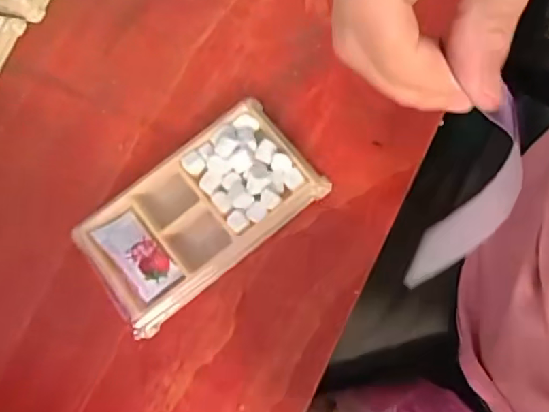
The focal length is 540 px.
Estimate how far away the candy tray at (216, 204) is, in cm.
32.1
